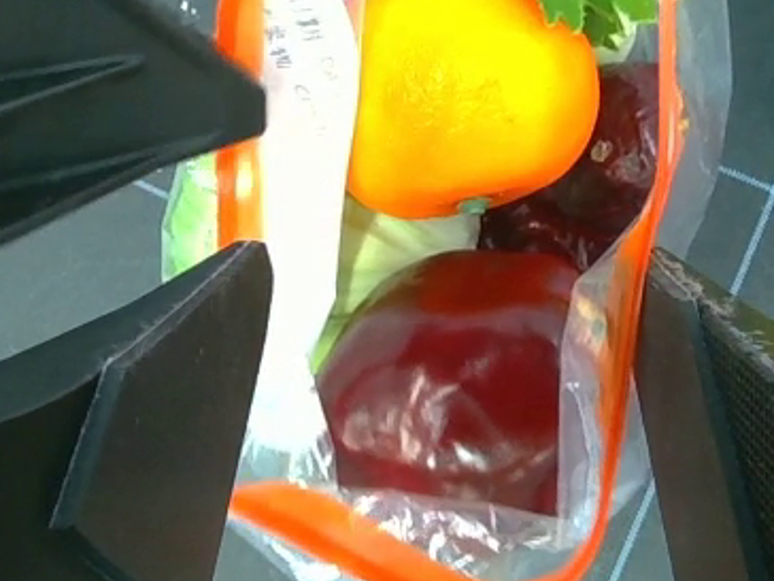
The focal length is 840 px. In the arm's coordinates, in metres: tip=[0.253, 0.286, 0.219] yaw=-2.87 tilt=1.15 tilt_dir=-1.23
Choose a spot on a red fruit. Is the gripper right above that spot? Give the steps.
Red fruit: at (439, 382)
Where the gripper would land: (479, 301)
Gap right in the picture ≈ -0.008 m
Gap up in the picture ≈ -0.018 m
Picture right, in the arm's axes = (cos(yaw), sin(yaw)) = (cos(-2.87), sin(-2.87)) = (-0.963, -0.268)
Picture up, in the arm's axes = (-sin(yaw), cos(yaw)) = (0.268, -0.963)
Move = gap right × picture right + gap up × picture up = -0.008 × (-0.963, -0.268) + (-0.018) × (0.268, -0.963) = (0.003, 0.019) m
New position = tip + move = (0.253, 0.286) + (0.003, 0.019) = (0.256, 0.305) m
Length of the move = √(0.003² + 0.019²) = 0.019 m
Lined up (within 0.02 m)? 0.019 < 0.02, so yes
